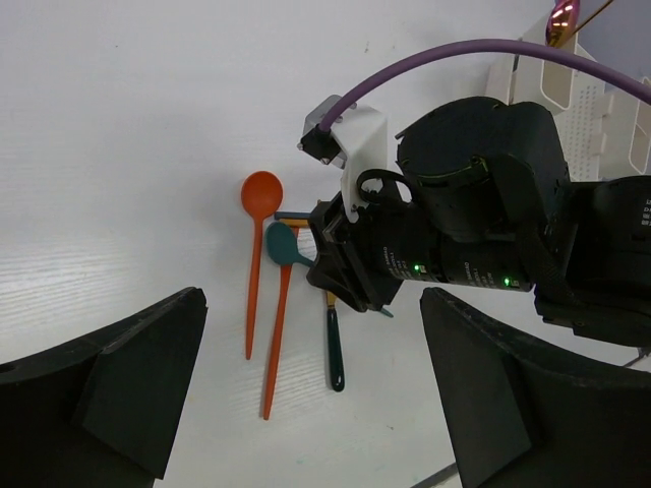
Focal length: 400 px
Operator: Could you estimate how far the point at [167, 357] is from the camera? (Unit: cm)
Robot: 11.5 cm
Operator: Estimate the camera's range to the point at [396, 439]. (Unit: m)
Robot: 0.428 m
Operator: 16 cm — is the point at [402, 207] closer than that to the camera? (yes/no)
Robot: no
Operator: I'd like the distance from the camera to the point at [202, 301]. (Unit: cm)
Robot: 14.9 cm
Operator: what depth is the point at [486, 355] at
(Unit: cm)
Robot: 9.0 cm
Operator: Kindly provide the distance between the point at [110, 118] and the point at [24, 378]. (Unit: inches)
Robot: 13.2 in
